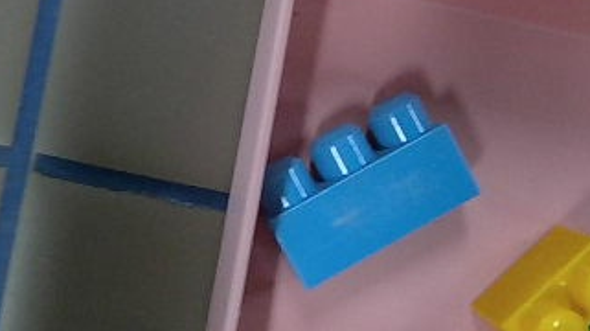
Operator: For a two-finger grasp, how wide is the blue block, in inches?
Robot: approx. 2.3 in
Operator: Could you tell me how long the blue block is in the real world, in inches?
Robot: approx. 3.8 in
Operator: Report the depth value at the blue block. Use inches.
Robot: approx. 16.0 in
